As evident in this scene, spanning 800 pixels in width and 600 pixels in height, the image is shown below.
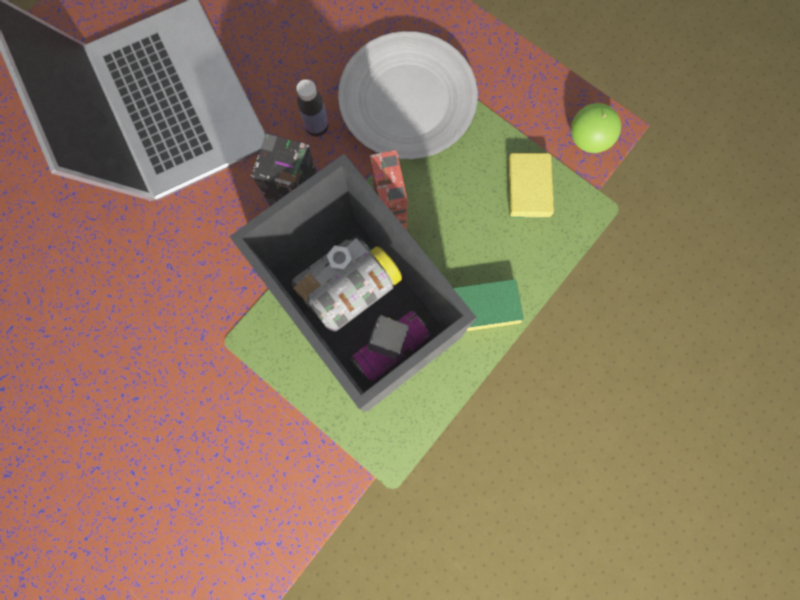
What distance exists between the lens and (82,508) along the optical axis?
976mm

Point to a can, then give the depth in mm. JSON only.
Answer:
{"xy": [381, 362], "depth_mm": 967}

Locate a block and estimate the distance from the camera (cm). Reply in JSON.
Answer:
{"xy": [306, 286], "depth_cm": 88.7}

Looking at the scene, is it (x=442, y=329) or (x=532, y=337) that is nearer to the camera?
(x=442, y=329)

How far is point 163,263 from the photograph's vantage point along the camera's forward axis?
1.055m

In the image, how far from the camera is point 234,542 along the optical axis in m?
0.966

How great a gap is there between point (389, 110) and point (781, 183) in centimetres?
157.9

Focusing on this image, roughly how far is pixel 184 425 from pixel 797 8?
8.025ft

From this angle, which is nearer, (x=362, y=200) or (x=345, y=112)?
(x=362, y=200)

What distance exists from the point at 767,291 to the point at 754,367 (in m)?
0.254

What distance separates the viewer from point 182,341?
3.375 feet

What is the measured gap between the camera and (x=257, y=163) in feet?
2.884

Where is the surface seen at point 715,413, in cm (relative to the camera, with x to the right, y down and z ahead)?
(97.8, 35.2, 186.0)

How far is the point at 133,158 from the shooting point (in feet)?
3.509

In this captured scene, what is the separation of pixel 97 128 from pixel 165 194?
149mm

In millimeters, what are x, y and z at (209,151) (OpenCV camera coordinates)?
(-344, -268, 1083)

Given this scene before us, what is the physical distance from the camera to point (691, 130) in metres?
2.043

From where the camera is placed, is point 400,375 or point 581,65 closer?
point 400,375

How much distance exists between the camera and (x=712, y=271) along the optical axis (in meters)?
1.948
